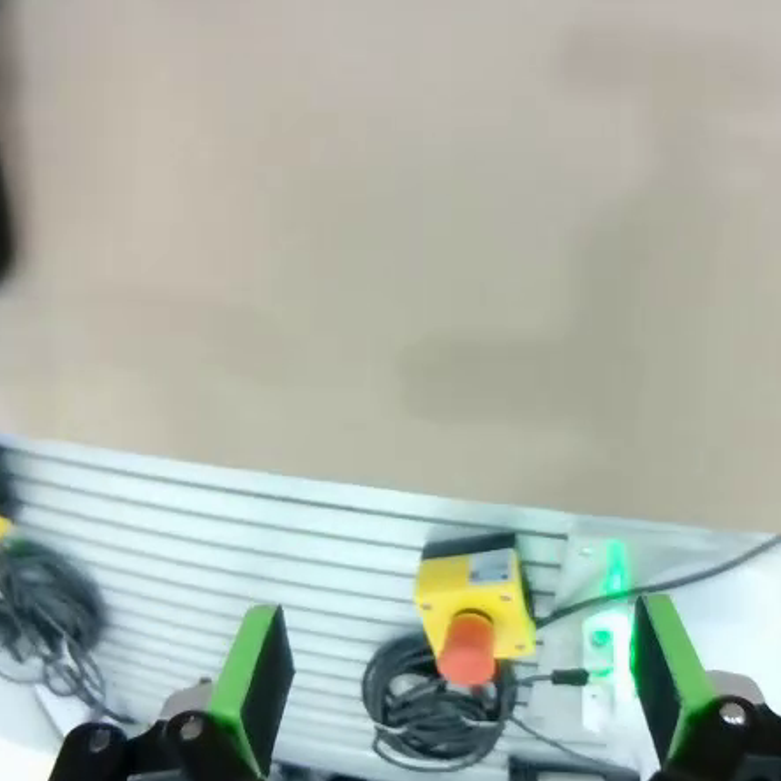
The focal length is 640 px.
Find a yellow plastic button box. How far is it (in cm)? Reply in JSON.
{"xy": [475, 587], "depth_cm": 42.9}
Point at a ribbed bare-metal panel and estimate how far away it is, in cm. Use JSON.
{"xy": [203, 515], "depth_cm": 49.6}
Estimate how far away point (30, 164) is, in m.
0.223
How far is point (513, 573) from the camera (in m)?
0.430
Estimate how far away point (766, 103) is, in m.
0.185
